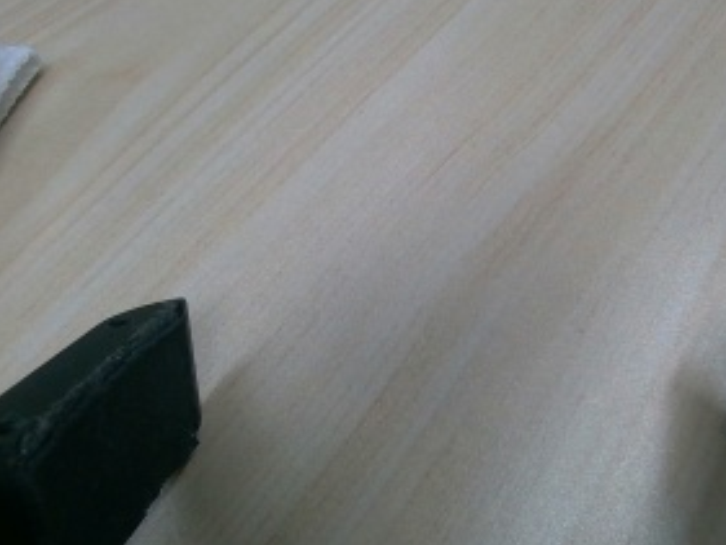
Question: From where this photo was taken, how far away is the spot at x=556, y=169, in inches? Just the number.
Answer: 5

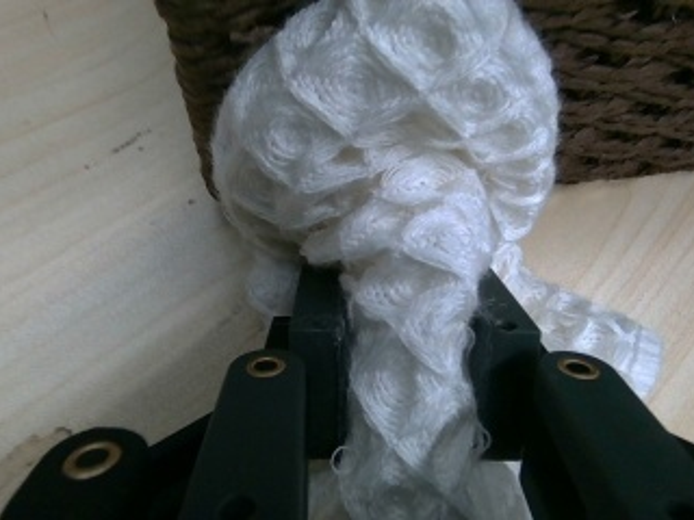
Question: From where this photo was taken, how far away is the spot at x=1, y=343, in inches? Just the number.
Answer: 5

